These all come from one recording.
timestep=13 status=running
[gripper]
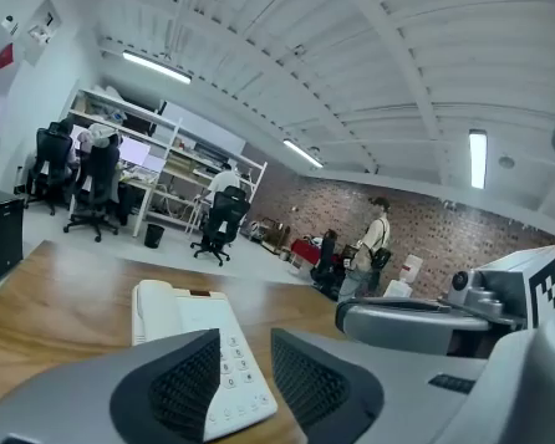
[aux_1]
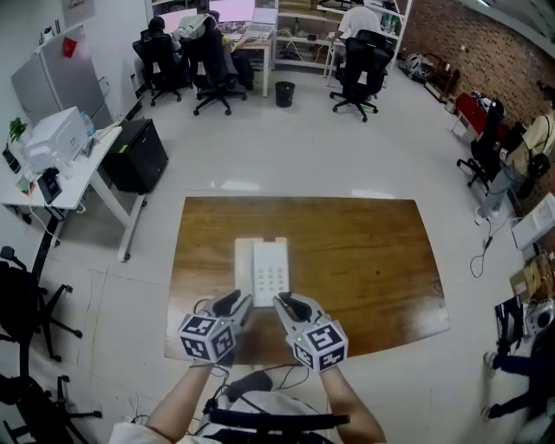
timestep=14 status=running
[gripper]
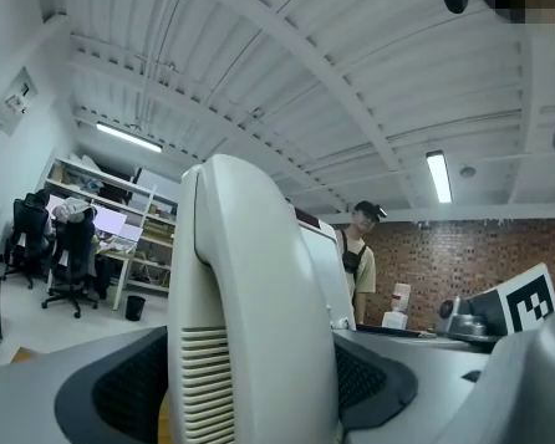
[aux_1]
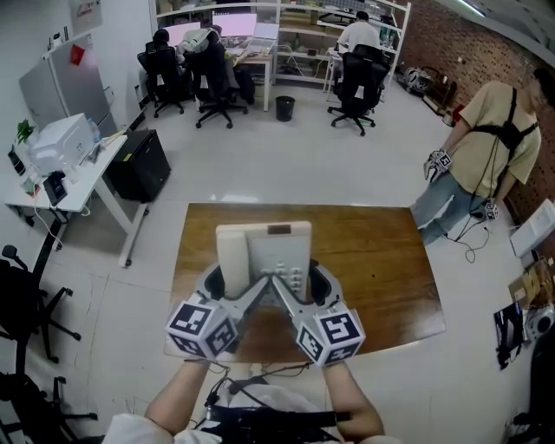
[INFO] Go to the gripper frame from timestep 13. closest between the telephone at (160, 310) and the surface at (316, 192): the telephone at (160, 310)
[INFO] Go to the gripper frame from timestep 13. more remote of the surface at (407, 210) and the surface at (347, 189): the surface at (347, 189)
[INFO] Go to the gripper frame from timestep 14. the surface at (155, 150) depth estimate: 8.3 ft
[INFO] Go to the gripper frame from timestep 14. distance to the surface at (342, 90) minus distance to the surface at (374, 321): -4.4 ft
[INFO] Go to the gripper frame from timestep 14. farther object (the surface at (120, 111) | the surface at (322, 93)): the surface at (120, 111)
